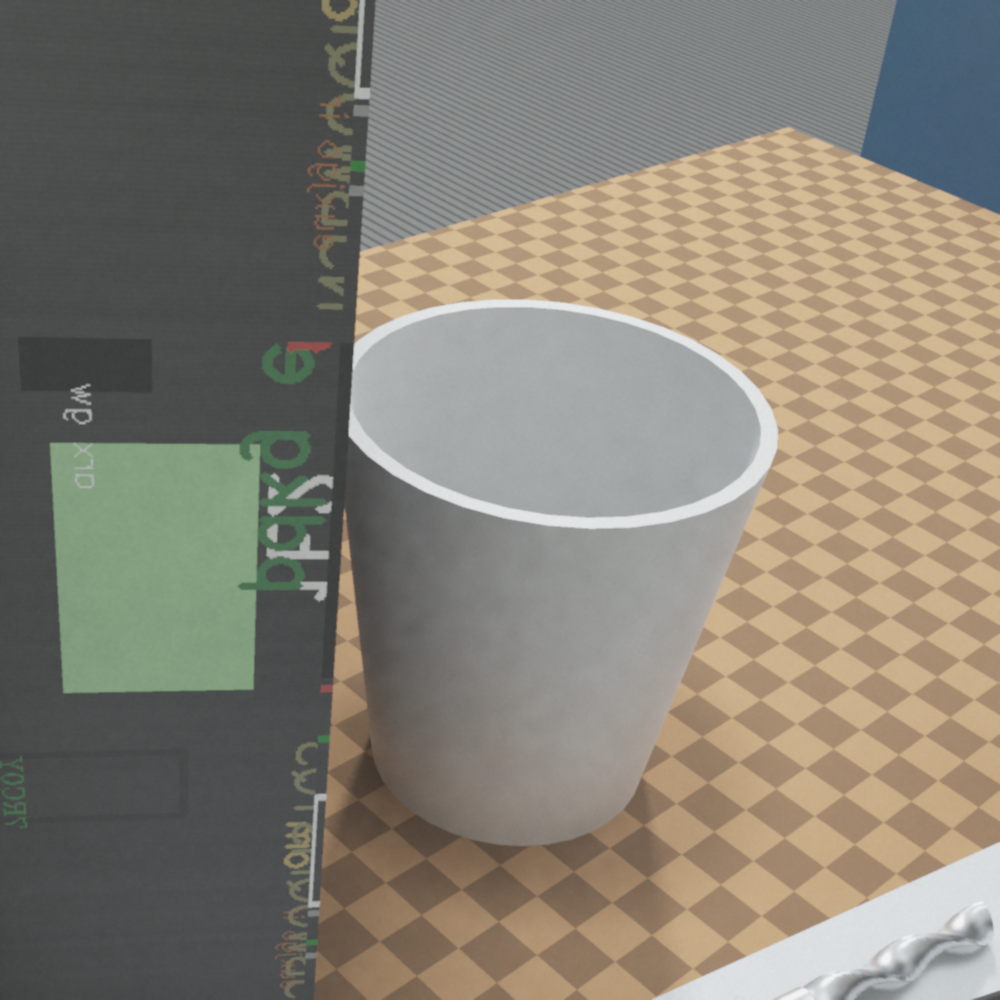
What's the distance from my viewpoint to the cup seen at (529, 608)? ~27.9 centimeters.
Based on this photo, what's the distance between the point at (261, 401) and the point at (121, 354)? ~1.6 centimeters.
Depth check: is the point at (332, 615) in front of the point at (419, 801) from the camera's point of view? Yes.
Is the point at (261, 401) at less than 30 centimeters from the camera? Yes.
What's the camera depth reading for the point at (121, 354)? ~17.6 centimeters.
Between the point at (419, 801) and the cup seen at (529, 608), what's the distance? ~6.4 centimeters.
Is the point at (243, 609) or the point at (691, 353) the nearer one? The point at (243, 609).
Please tell me the depth of the point at (372, 681) as seen from the camera. ~31.7 centimeters.
